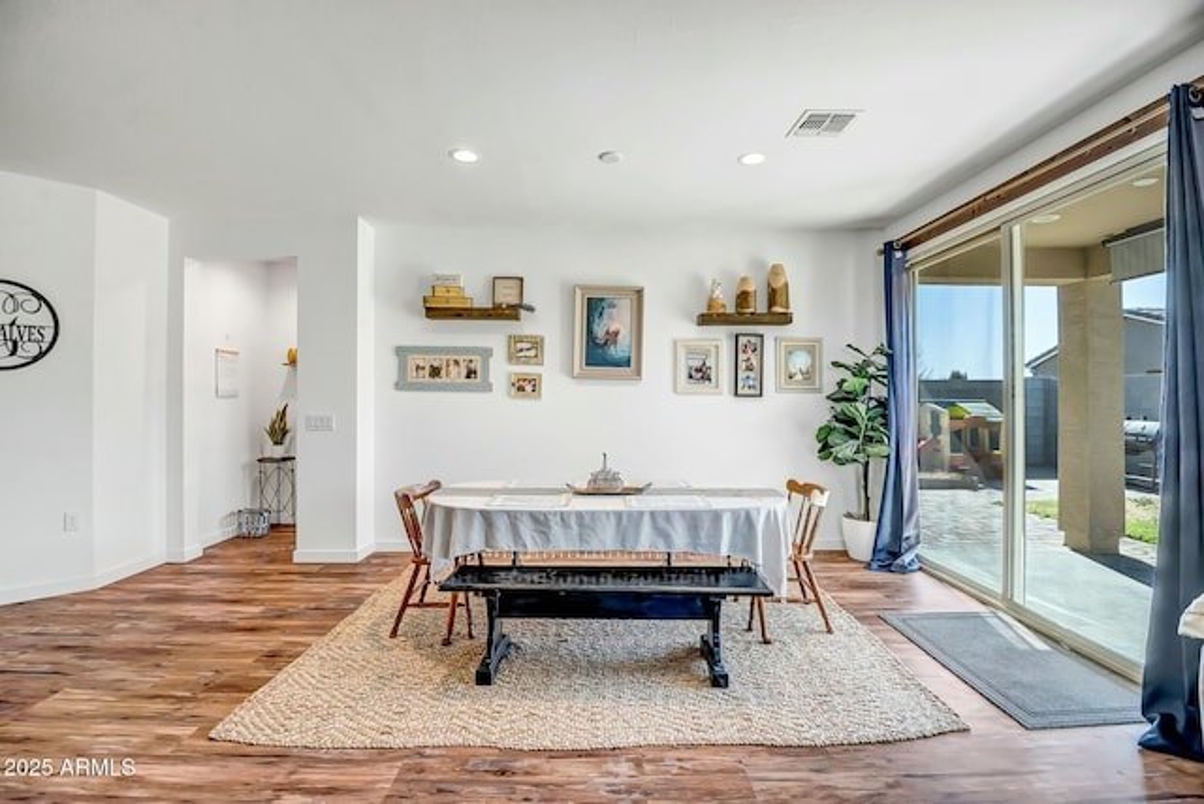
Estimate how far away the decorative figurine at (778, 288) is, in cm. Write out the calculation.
Edge pixels: (778, 262), (779, 313)
Physical size: about 39.4 cm
Apparent size = sqrt((779 - 778)^2 + (313 - 262)^2) = 51 px
Focal length: about 570 px
Depth = focal length * physical size / apparent size = 570 * 39.4 / 51 = 440.4 cm
